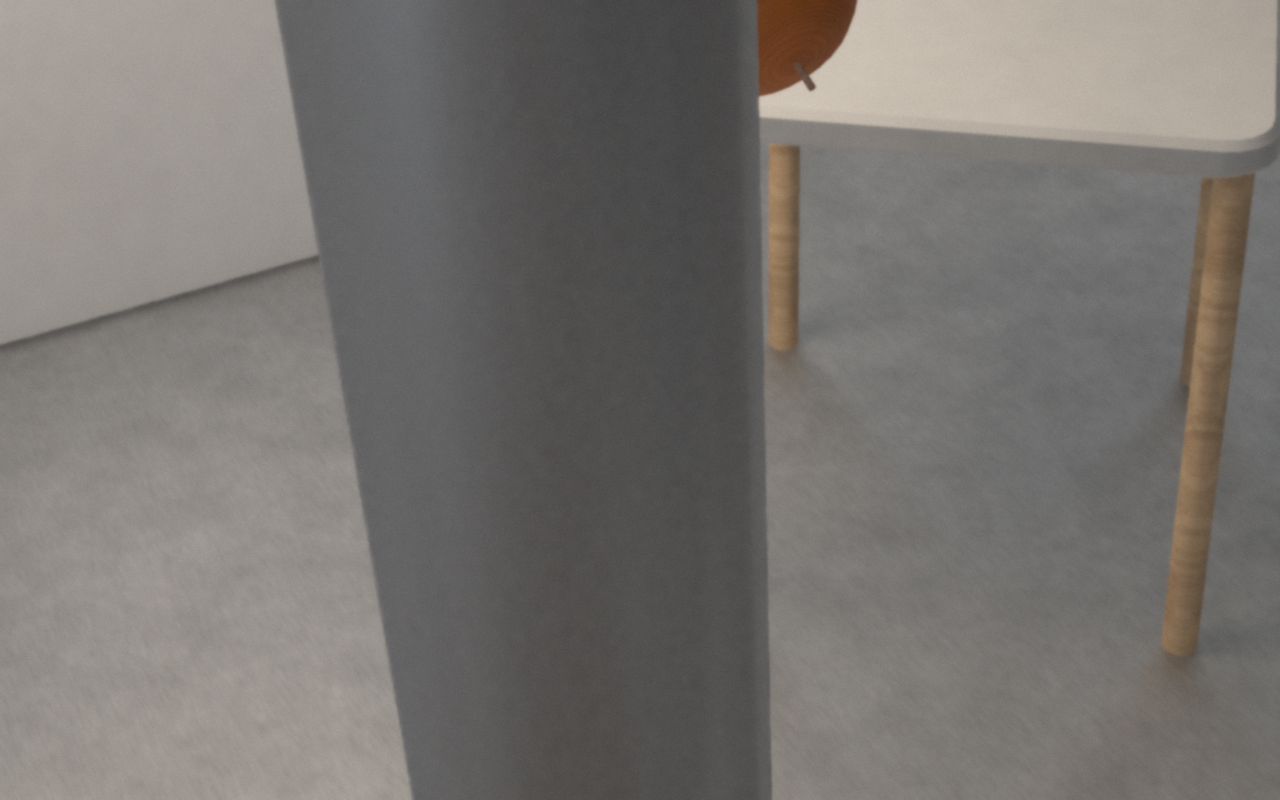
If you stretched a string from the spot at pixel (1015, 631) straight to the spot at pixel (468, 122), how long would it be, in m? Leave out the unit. 1.762
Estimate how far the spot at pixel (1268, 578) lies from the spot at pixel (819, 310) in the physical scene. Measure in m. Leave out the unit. 0.545
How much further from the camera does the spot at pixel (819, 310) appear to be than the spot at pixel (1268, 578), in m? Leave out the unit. 0.355
